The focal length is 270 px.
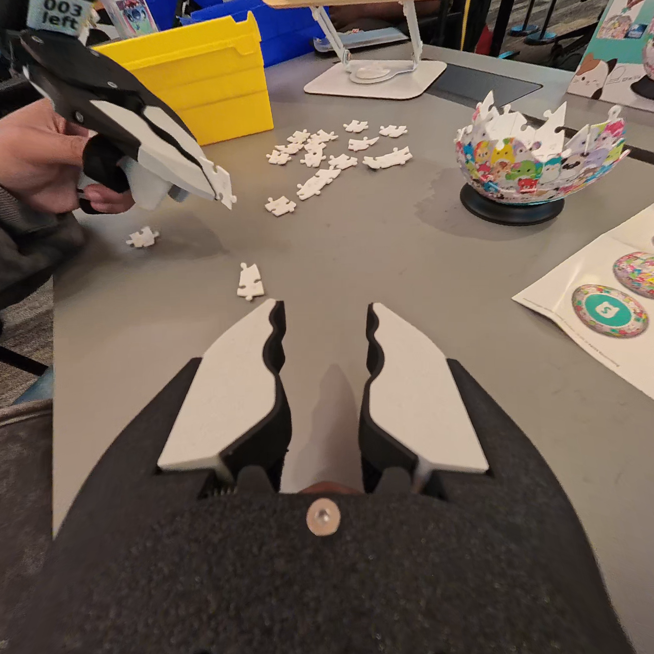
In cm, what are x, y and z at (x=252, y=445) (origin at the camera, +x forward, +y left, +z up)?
(6.6, 1.8, -2.8)

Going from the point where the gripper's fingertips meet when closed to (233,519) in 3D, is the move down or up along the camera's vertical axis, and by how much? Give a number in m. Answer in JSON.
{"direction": "down", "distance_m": 0.044}

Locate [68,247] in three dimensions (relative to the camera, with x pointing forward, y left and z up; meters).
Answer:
(0.302, 0.284, 0.088)

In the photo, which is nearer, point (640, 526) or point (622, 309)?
point (640, 526)

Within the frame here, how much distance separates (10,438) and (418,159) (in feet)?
1.54

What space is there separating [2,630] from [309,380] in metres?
0.20

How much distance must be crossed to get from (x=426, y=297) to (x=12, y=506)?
31.9cm

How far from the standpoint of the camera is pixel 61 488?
17.3 centimetres

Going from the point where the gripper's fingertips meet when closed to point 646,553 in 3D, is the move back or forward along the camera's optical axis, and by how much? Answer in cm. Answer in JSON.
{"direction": "back", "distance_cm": 1.8}

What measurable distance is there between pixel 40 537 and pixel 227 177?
0.27 meters

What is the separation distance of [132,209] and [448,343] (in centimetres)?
40.7

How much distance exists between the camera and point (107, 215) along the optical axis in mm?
355

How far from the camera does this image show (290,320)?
0.741ft

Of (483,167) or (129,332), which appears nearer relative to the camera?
(483,167)

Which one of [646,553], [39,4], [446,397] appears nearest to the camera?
[446,397]

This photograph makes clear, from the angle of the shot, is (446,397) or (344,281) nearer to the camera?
(446,397)

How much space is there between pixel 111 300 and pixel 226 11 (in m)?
0.83

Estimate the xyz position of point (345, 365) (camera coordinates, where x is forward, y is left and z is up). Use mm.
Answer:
(197, -14, -28)

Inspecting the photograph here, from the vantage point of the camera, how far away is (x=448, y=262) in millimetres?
239

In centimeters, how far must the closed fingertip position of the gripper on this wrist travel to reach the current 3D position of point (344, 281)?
10.4

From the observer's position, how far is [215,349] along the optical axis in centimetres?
9.4

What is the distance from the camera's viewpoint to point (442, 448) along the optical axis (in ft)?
0.21

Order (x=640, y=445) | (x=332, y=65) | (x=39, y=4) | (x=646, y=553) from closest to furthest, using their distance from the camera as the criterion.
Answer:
(x=646, y=553), (x=640, y=445), (x=39, y=4), (x=332, y=65)

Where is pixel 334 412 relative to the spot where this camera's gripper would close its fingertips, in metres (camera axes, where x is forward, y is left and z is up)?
(0.036, -0.005, -0.066)

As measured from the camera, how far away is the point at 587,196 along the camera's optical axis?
0.861 feet

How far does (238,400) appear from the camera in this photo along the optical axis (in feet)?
0.25

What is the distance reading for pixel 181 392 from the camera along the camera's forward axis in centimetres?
7.8
